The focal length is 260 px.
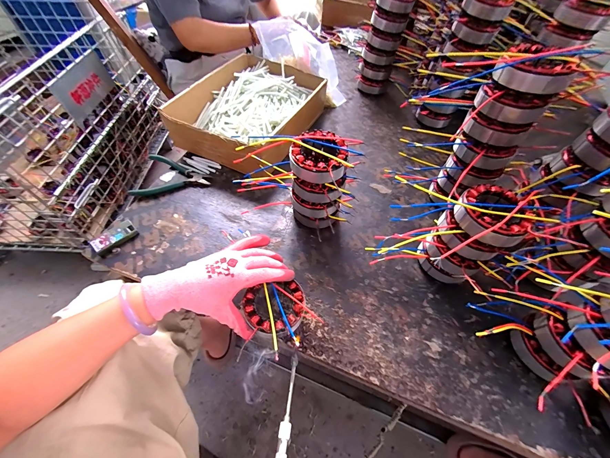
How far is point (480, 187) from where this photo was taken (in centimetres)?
35.9

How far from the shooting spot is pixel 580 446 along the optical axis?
1.027 ft

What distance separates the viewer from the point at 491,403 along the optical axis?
0.337 m

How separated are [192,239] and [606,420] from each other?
628 millimetres

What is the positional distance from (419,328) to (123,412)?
1.322 feet

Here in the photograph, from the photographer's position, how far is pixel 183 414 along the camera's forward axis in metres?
0.414

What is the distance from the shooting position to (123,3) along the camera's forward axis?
0.899 meters

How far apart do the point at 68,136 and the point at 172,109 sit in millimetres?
727

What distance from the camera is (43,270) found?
1.008 metres

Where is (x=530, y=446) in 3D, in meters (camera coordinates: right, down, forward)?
(0.269, 0.260, 0.313)

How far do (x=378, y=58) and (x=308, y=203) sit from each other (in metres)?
0.539

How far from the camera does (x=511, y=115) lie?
0.369 meters

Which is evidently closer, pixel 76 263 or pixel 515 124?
pixel 515 124

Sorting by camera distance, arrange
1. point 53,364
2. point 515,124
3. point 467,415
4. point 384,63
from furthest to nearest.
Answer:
point 384,63 > point 515,124 > point 467,415 > point 53,364

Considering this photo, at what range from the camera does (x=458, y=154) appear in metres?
0.433

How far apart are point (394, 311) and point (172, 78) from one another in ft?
3.331

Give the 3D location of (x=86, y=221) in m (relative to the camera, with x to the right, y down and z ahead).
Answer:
(-0.766, -0.026, 0.919)

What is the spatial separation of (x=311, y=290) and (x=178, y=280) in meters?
0.195

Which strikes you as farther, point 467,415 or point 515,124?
point 515,124

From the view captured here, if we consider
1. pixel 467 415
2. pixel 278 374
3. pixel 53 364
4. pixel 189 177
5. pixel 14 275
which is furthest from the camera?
pixel 14 275

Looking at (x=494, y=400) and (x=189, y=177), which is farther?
(x=189, y=177)

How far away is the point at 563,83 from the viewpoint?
0.327 meters

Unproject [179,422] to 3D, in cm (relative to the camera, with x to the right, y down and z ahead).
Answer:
(-19.7, 30.4, 41.1)
